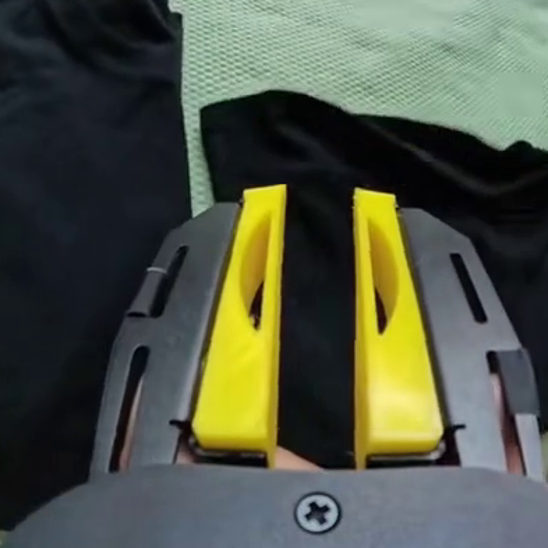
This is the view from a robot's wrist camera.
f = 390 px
[INFO] the surface at (405, 147) observed depth: 398 millimetres
[INFO] the surface at (445, 137) range from camera: 414 millimetres
[INFO] farther item, the surface at (432, 134) vs the surface at (20, 361): The surface at (432, 134)
[INFO] camera-nearest of the surface at (342, 274) and the surface at (156, 84): The surface at (156, 84)
[INFO] estimated depth of the surface at (13, 110): 266 millimetres
[INFO] distance the surface at (156, 84) to the surface at (445, 137): 328 millimetres
[INFO] distance from the surface at (342, 274) to the surface at (405, 147): 166 millimetres
